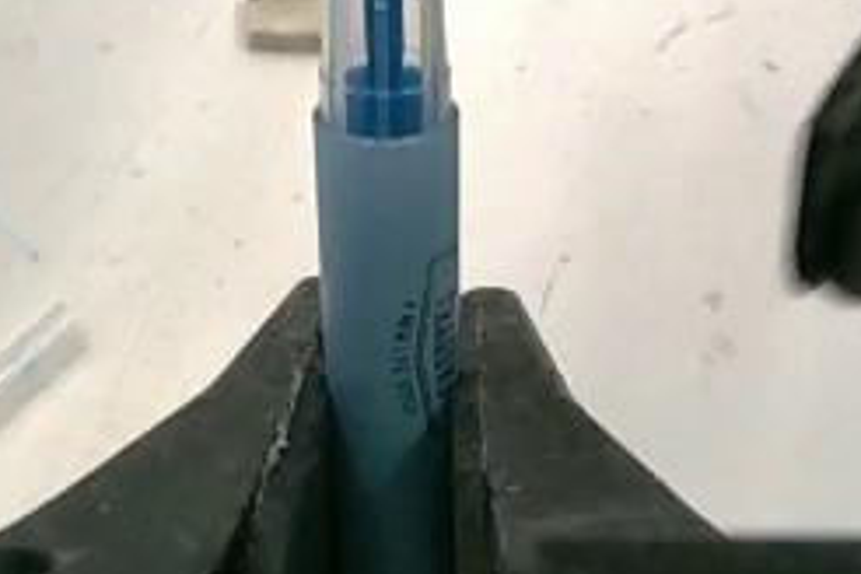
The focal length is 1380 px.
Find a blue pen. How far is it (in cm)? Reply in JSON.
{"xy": [390, 106], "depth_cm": 9.9}
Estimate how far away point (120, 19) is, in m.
0.441
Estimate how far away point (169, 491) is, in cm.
8.9
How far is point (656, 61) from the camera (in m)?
0.473
